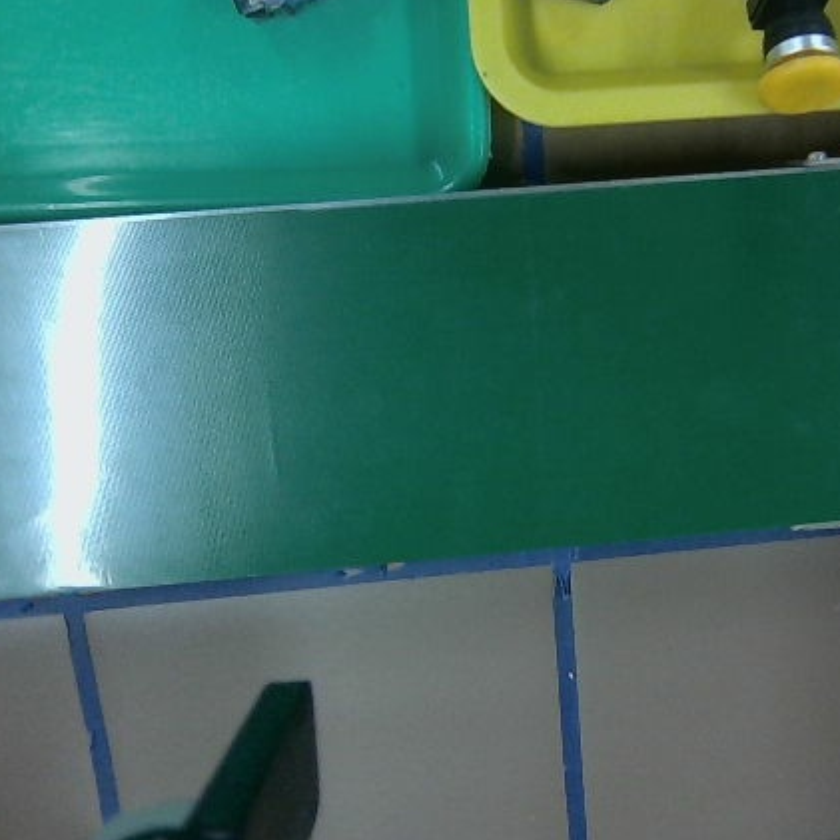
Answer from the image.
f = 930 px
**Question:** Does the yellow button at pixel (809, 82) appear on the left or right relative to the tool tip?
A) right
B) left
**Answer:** A) right

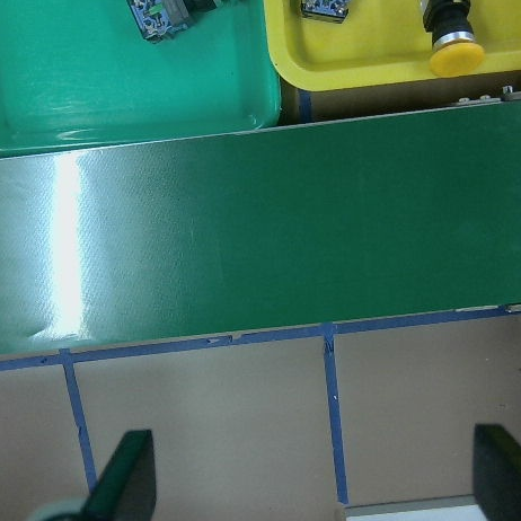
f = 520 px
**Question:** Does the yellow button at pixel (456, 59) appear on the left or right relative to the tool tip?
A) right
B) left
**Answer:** A) right

